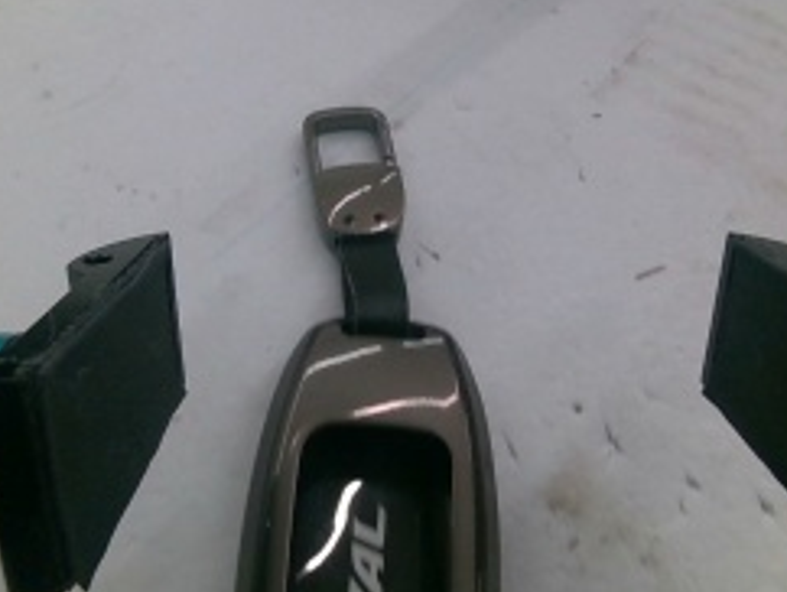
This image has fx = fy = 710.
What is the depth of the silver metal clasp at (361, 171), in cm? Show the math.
Physical size ~ 2.0 cm
Endpoints: (312, 181), (395, 165)
Size in the image = sqrt((395 - 312)**2 + (181 - 165)**2) = 85 px
Depth = focal length * physical size / size in the image = 710 * 2.0 / 85 = 16.7 cm
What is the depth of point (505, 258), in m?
0.162
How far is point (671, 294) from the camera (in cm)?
15.9
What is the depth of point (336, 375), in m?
0.123
